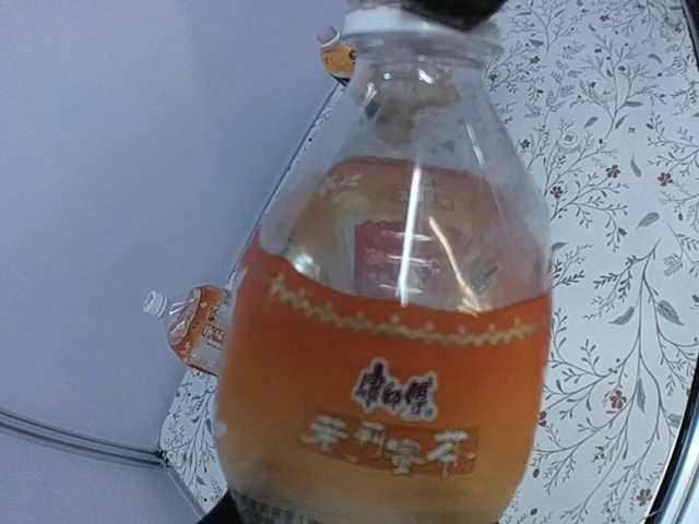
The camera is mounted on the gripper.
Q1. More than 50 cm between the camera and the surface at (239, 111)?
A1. Yes.

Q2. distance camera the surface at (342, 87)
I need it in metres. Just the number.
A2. 0.774

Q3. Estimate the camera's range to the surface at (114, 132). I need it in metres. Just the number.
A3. 0.508

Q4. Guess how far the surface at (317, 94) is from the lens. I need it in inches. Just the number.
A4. 31.1

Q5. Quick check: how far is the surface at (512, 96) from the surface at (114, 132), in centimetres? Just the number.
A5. 62.5

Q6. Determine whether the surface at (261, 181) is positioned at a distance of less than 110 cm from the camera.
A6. Yes.

